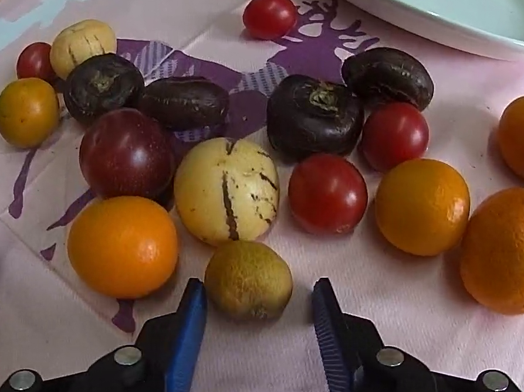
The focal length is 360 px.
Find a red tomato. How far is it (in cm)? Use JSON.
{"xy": [328, 196], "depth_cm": 12.3}
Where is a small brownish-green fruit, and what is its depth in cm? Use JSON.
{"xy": [246, 280], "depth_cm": 10.9}
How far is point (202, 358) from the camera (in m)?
0.116
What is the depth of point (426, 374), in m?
0.069
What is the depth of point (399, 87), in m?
0.142
